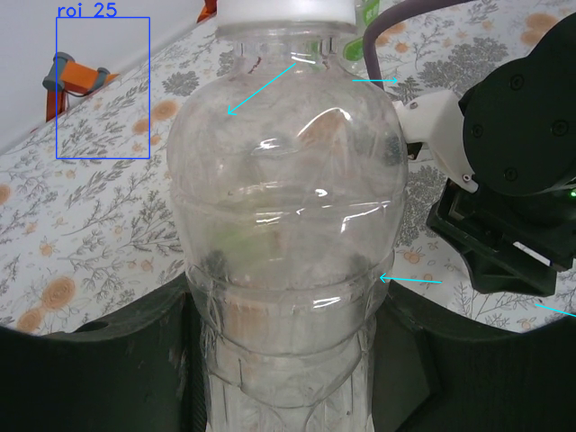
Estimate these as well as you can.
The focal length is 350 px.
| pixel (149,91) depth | 562 millimetres |
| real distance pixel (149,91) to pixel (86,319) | 359 millimetres |
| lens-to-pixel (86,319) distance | 391 millimetres |
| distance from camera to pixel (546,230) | 233 millimetres |
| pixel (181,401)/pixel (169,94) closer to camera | Pixel (181,401) |
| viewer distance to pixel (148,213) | 449 millimetres |
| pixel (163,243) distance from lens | 426 millimetres |
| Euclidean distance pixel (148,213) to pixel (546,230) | 411 millimetres |
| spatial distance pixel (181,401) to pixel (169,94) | 544 millimetres |
